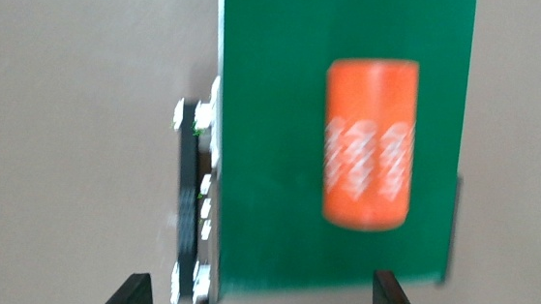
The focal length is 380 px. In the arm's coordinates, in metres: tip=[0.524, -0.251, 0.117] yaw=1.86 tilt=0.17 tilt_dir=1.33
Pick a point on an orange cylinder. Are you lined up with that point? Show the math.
Orange cylinder: pixel (370, 91)
Going straight down, the gripper lands at: (256, 225)
Offset right in the picture ≈ 0.058 m
Offset up in the picture ≈ 0.080 m
Picture right, in the arm's axes = (cos(yaw), sin(yaw)) = (cos(1.86), sin(1.86)) = (-0.285, 0.958)
Picture up, in the arm's axes = (-sin(yaw), cos(yaw)) = (-0.958, -0.285)
Move = offset right * picture right + offset up * picture up = 0.058 * (-0.285, 0.958) + 0.080 * (-0.958, -0.285) = (-0.093, 0.033) m
Target = tip + move = (0.524, -0.251) + (-0.093, 0.033) = (0.431, -0.218) m
Distance to move = sqrt((-0.093)^2 + 0.033^2) = 0.099 m
Lined up (within 0.02 m)? 0.099 >= 0.02, so no
